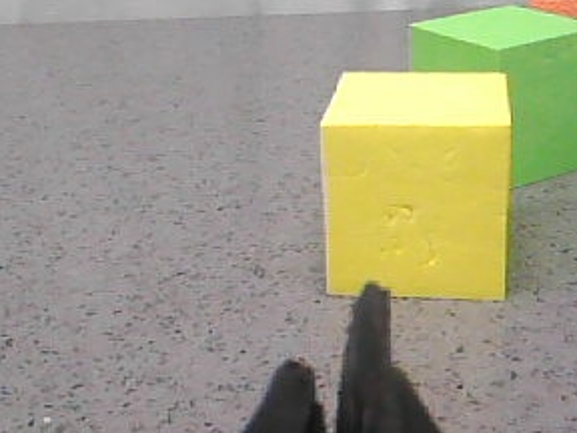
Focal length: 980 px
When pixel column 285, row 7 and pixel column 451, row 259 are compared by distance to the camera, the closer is pixel column 451, row 259.
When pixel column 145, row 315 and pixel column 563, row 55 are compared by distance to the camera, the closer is pixel column 145, row 315.
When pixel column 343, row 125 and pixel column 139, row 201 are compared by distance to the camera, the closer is pixel column 343, row 125.
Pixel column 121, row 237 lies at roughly 0.388 metres from the camera.
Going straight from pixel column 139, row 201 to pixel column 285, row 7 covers 0.372 metres.
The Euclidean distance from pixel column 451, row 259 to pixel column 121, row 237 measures 0.137 metres.
